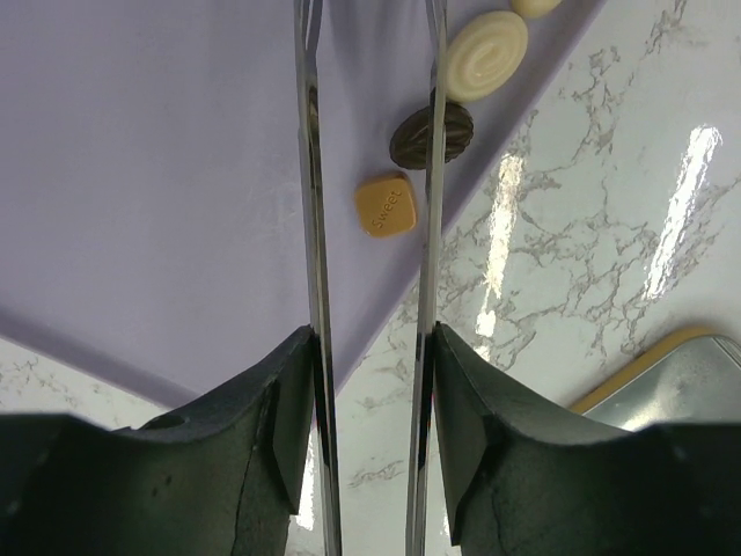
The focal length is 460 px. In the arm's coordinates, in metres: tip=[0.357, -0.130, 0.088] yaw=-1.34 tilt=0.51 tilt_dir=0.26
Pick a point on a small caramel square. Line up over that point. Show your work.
Small caramel square: pixel (384, 199)
Going straight down, the gripper lands at: (375, 263)
Offset right in the image ≈ 0.004 m
Offset up in the image ≈ 0.032 m
Image right, in the arm's axes = (cos(yaw), sin(yaw)) = (cos(-1.34), sin(-1.34)) = (0.229, -0.973)
Image up, in the arm's axes = (-sin(yaw), cos(yaw)) = (0.973, 0.229)
Move = offset right * image right + offset up * image up = 0.004 * (0.229, -0.973) + 0.032 * (0.973, 0.229) = (0.032, 0.003) m
Target = tip + move = (0.357, -0.130) + (0.032, 0.003) = (0.389, -0.127) m
Distance to move = sqrt(0.032^2 + 0.003^2) = 0.032 m
Already lined up (within 0.02 m)? 0.032 >= 0.02, so no
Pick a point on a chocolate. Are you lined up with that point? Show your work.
Chocolate: pixel (408, 150)
Going straight down, the gripper lands at: (375, 263)
Offset right in the image ≈ 0.014 m
Offset up in the image ≈ 0.053 m
Image right, in the arm's axes = (cos(yaw), sin(yaw)) = (cos(-1.34), sin(-1.34)) = (0.229, -0.973)
Image up, in the arm's axes = (-sin(yaw), cos(yaw)) = (0.973, 0.229)
Move = offset right * image right + offset up * image up = 0.014 * (0.229, -0.973) + 0.053 * (0.973, 0.229) = (0.055, -0.001) m
Target = tip + move = (0.357, -0.130) + (0.055, -0.001) = (0.412, -0.131) m
Distance to move = sqrt(0.055^2 + (-0.001)^2) = 0.055 m
Lined up (within 0.02 m)? 0.055 >= 0.02, so no
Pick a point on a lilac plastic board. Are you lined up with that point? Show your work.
Lilac plastic board: pixel (153, 272)
Going straight down, the gripper lands at: (375, 263)
Offset right in the image ≈ -0.109 m
Offset up in the image ≈ -0.006 m
Image right, in the arm's axes = (cos(yaw), sin(yaw)) = (cos(-1.34), sin(-1.34)) = (0.229, -0.973)
Image up, in the arm's axes = (-sin(yaw), cos(yaw)) = (0.973, 0.229)
Move = offset right * image right + offset up * image up = -0.109 * (0.229, -0.973) + (-0.006) * (0.973, 0.229) = (-0.031, 0.105) m
Target = tip + move = (0.357, -0.130) + (-0.031, 0.105) = (0.326, -0.025) m
Distance to move = sqrt((-0.031)^2 + 0.105^2) = 0.109 m
Lined up (within 0.02 m)? 0.109 >= 0.02, so no
